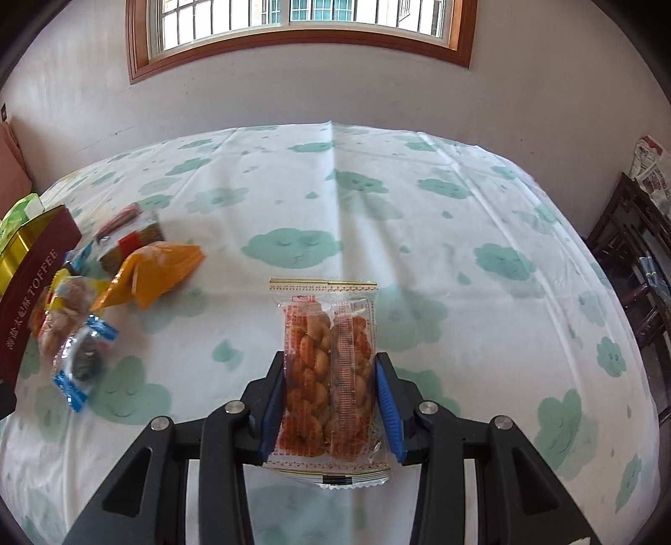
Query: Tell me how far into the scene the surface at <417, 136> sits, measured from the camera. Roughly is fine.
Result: 40 centimeters
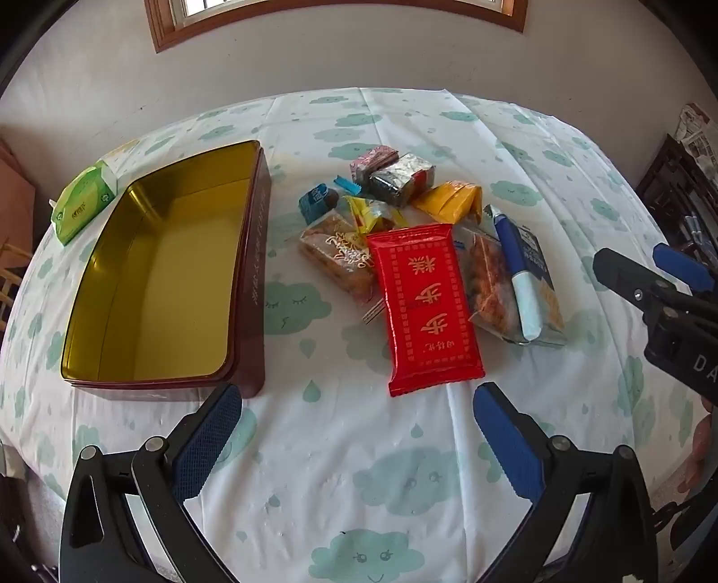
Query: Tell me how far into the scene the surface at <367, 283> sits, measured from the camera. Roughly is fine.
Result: 19 centimeters
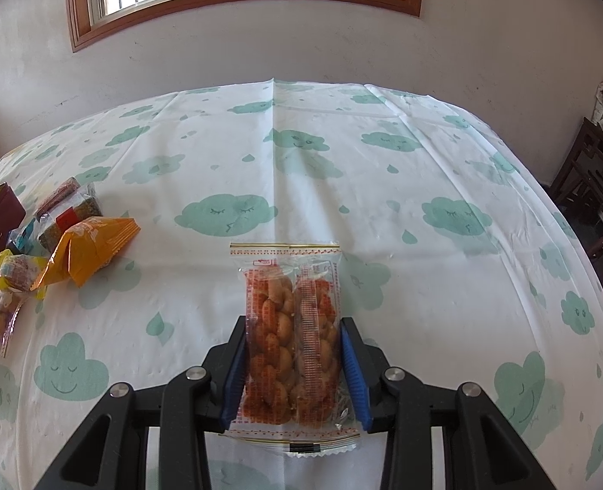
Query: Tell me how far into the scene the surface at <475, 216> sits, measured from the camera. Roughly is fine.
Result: 19 centimeters
